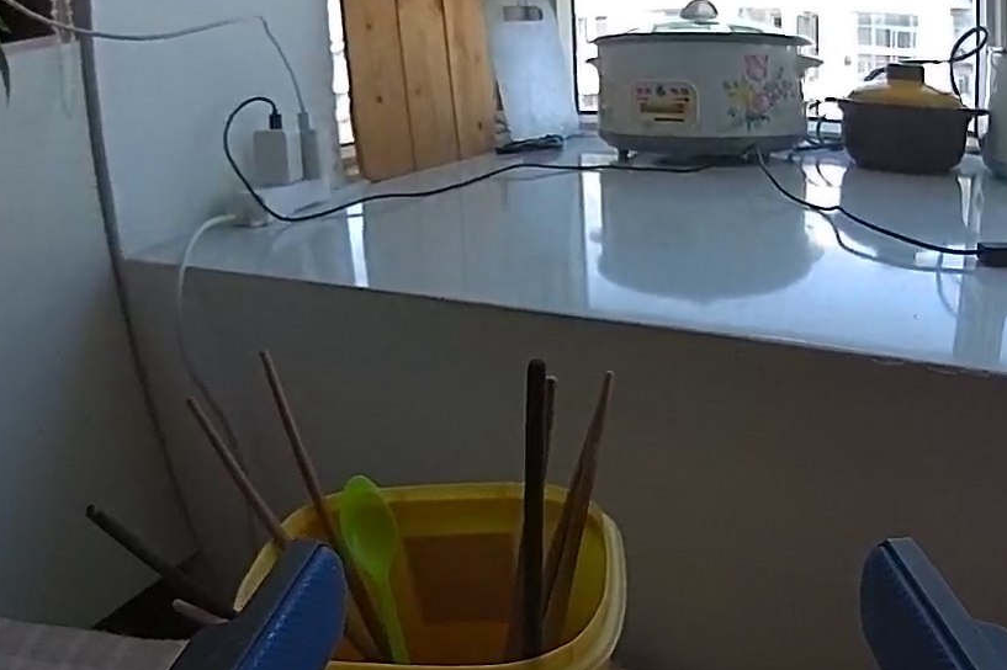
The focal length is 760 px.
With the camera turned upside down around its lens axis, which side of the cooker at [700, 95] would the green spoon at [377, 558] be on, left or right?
right
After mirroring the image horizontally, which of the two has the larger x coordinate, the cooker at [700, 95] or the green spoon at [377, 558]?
the green spoon
